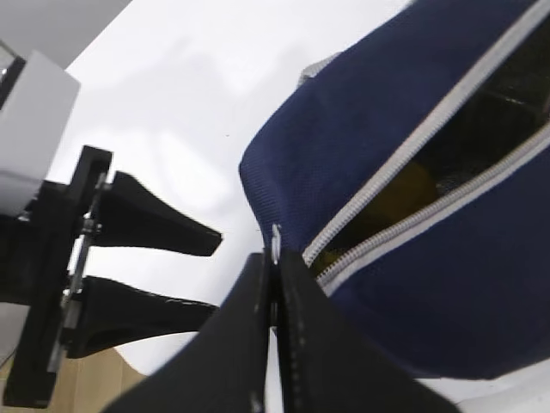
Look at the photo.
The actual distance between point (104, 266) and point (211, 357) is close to 44 cm.
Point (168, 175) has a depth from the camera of 49 cm.
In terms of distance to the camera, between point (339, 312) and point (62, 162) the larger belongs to point (62, 162).
